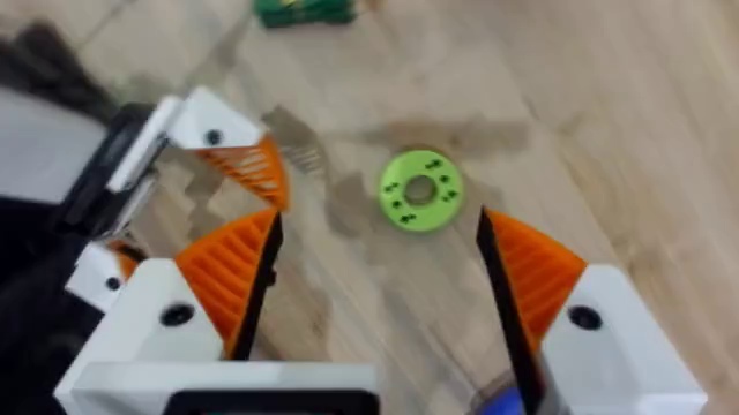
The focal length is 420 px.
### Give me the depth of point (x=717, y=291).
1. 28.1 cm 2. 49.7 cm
2

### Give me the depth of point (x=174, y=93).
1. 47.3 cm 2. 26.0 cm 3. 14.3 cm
1

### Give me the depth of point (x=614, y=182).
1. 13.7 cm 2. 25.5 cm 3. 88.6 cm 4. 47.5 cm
4

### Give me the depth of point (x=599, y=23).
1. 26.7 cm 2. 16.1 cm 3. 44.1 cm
3

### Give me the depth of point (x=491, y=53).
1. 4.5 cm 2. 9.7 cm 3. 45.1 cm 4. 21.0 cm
3

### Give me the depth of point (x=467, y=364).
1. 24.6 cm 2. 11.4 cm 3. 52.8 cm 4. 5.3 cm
3

